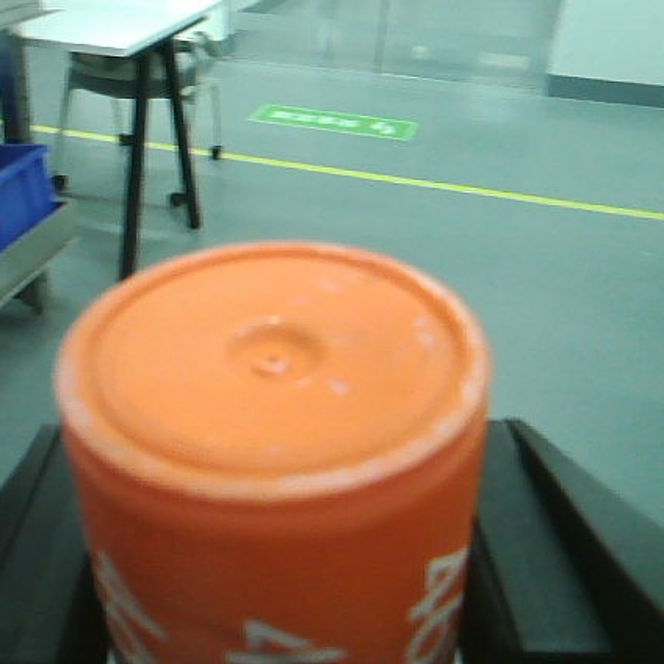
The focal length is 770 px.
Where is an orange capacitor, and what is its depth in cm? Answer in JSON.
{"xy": [274, 415], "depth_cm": 7.3}
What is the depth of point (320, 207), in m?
2.83
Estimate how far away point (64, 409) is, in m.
0.08
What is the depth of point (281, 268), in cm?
9.3
